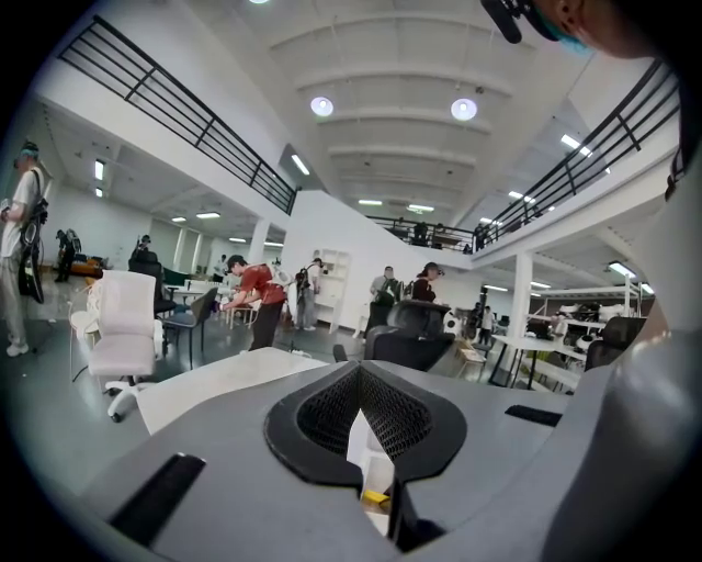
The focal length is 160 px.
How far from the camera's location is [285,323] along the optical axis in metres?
3.583

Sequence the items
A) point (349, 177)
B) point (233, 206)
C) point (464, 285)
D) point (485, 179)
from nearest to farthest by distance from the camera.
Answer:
point (233, 206), point (485, 179), point (464, 285), point (349, 177)

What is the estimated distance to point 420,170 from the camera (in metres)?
5.419

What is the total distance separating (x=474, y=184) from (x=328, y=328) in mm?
6917

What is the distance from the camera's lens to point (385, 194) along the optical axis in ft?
23.848

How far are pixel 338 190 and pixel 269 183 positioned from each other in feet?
12.961

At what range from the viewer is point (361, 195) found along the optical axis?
25.306 feet

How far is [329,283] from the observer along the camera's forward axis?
3.960 m

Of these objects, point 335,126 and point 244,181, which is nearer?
point 244,181

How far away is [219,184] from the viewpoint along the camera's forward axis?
230.0 centimetres

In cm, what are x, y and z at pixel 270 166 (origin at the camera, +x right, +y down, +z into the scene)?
(-214.3, -288.0, 342.2)

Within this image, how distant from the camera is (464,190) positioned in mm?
5613

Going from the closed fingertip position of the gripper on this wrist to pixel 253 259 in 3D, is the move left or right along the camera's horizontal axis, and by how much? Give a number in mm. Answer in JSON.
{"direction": "left", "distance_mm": 2386}

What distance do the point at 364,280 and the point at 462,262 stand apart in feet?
11.084

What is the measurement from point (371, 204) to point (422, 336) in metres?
8.515

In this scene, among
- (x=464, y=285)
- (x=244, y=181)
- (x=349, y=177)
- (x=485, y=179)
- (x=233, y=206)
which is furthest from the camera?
(x=349, y=177)

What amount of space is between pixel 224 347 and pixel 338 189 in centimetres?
726.3

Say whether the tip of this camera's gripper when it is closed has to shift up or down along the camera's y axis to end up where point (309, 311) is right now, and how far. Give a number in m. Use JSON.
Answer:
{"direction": "down", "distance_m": 0.619}

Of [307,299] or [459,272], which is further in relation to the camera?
[459,272]

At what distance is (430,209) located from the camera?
7392 mm

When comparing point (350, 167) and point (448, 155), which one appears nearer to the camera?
point (448, 155)

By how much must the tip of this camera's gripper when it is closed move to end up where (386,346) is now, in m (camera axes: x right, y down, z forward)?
(0.139, 0.259, 0.641)

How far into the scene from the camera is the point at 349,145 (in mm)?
4914

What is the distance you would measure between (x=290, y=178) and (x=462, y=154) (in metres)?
6.423

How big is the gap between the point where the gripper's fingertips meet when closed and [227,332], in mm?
3090

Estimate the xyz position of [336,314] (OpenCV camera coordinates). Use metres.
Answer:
(-0.447, 0.781, 3.753)

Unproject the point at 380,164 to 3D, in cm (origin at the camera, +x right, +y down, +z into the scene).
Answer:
(93.1, -445.9, 555.2)
